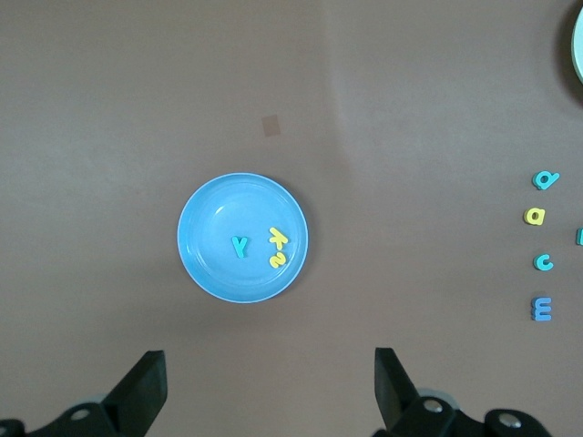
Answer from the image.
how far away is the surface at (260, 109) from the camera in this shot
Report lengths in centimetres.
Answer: 53.3 cm
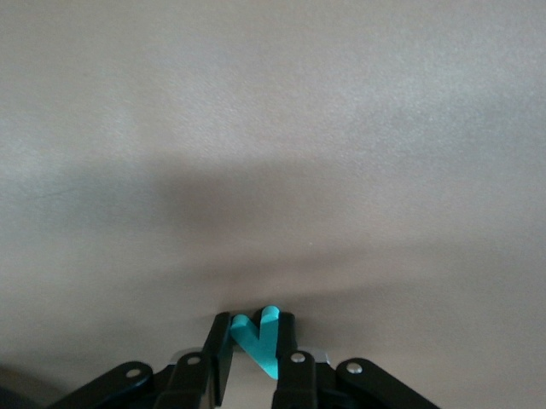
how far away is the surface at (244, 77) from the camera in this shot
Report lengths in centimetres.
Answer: 13.7 cm
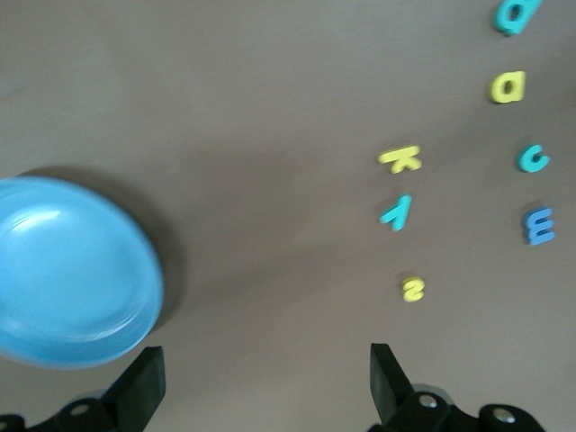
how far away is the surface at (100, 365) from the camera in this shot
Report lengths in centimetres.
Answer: 38.8 cm
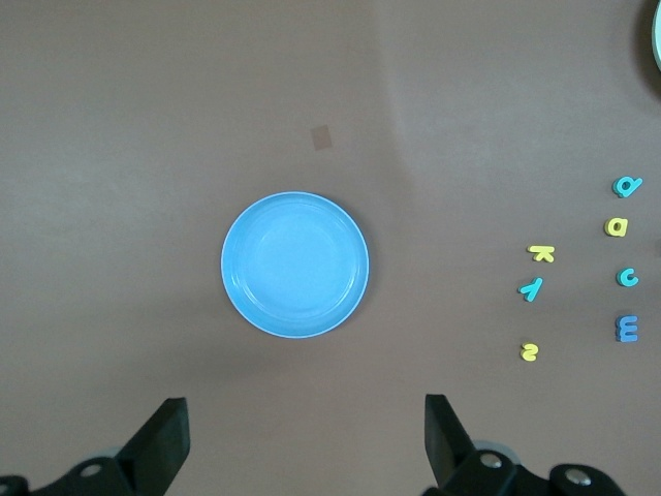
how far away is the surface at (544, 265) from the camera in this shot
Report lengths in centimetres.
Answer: 55.1 cm
